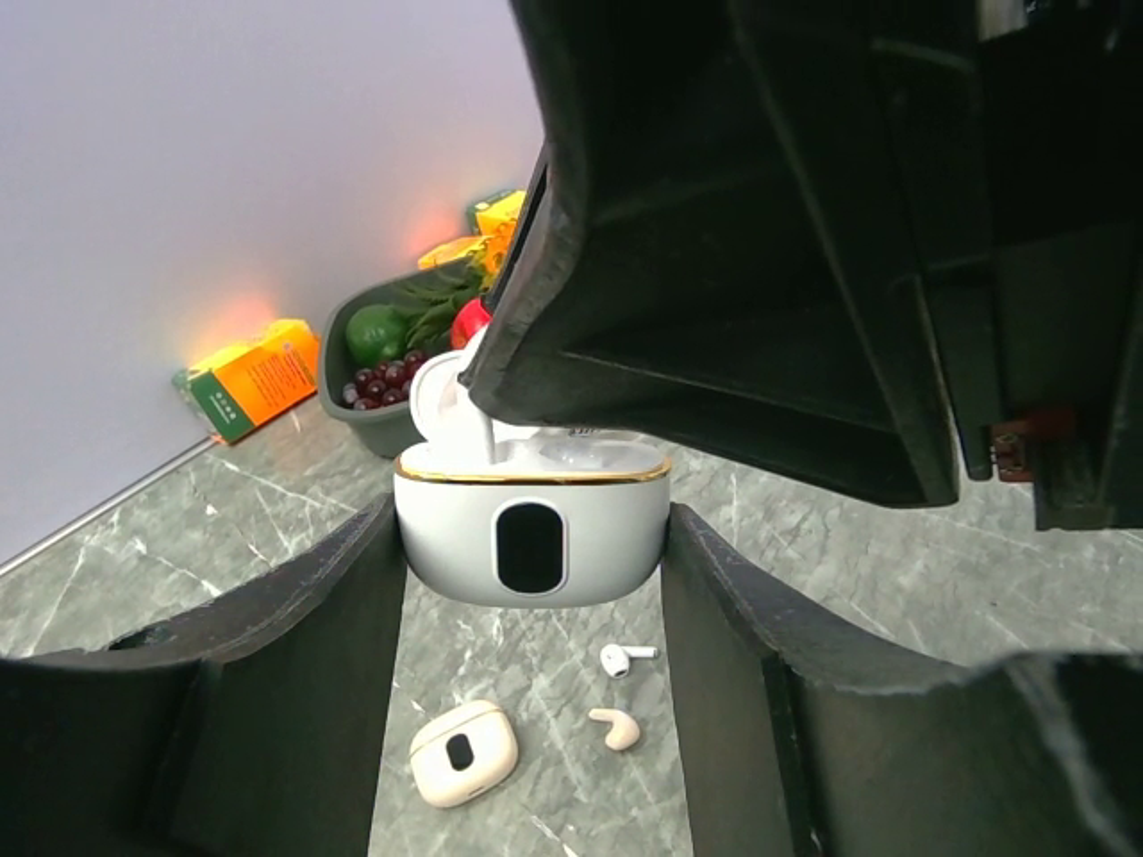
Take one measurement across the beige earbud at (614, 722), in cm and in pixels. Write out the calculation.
Actual span ≈ 2.3 cm
Edges: (606, 709), (629, 747)
Apparent span = √((629 - 606)² + (747 - 709)²) = 44 px
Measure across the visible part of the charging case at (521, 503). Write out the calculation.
Actual span ≈ 5.1 cm
Edges: (428, 441), (640, 583)
Apparent span = √((640 - 428)² + (583 - 441)²) = 255 px
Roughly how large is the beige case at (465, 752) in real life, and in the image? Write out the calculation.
Actual span ≈ 5.3 cm
Edges: (414, 778), (512, 729)
Apparent span = √((512 - 414)² + (778 - 729)²) = 110 px
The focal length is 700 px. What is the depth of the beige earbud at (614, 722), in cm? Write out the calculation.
Depth = focal length · actual span / apparent span = 700 · 2.3 / 44 = 36.6 cm
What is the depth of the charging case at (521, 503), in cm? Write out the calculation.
Depth = focal length · actual span / apparent span = 700 · 5.1 / 255 = 14.0 cm
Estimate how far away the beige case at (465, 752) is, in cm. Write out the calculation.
Depth = focal length · actual span / apparent span = 700 · 5.3 / 110 = 33.7 cm
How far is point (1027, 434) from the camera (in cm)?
7.4
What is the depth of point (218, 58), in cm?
60.8
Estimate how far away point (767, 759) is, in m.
0.07
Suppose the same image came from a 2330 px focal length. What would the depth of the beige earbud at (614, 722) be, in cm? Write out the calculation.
Depth = focal length · actual span / apparent span = 2330 · 2.3 / 44 = 121.8 cm
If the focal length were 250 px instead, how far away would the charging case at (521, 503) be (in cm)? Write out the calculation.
Depth = focal length · actual span / apparent span = 250 · 5.1 / 255 = 5.0 cm
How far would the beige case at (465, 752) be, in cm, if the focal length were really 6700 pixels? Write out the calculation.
Depth = focal length · actual span / apparent span = 6700 · 5.3 / 110 = 322.8 cm
